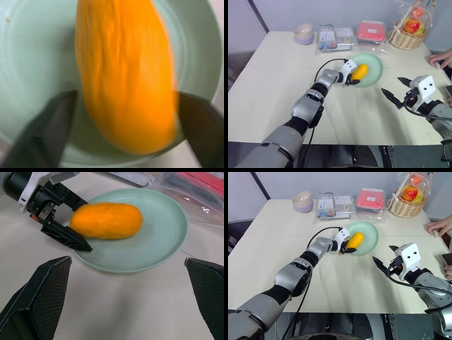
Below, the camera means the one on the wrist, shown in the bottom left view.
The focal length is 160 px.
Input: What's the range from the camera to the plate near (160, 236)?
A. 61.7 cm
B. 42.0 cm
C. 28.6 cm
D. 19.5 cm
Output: C. 28.6 cm
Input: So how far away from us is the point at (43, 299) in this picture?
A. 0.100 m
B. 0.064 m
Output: B. 0.064 m
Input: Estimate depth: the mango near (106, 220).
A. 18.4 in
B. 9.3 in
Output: B. 9.3 in
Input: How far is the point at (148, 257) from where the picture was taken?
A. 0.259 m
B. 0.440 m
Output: A. 0.259 m
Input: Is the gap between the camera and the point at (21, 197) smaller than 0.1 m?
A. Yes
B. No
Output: B. No
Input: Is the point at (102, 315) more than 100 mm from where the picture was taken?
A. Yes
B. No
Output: A. Yes
